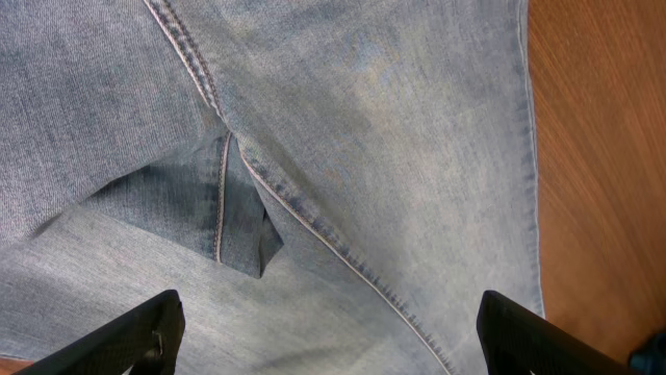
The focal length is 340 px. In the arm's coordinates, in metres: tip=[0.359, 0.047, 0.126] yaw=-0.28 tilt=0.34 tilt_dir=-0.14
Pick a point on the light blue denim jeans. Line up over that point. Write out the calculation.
Light blue denim jeans: pixel (289, 136)
Going straight down, the gripper lands at: (260, 158)
Error right in the picture ≈ 0.019 m
Error up in the picture ≈ 0.012 m
Picture right, in the arm's axes = (cos(yaw), sin(yaw)) = (cos(-0.28), sin(-0.28)) = (0.961, -0.276)
Picture up, in the arm's axes = (-sin(yaw), cos(yaw)) = (0.276, 0.961)
Move = error right × picture right + error up × picture up = 0.019 × (0.961, -0.276) + 0.012 × (0.276, 0.961) = (0.022, 0.006) m
Goal = tip + move = (0.359, 0.047) + (0.022, 0.006) = (0.381, 0.053) m
Distance to move = √(0.022² + 0.006²) = 0.023 m
Lined up before the move (within 0.02 m)? 0.023 ≥ 0.02, so no
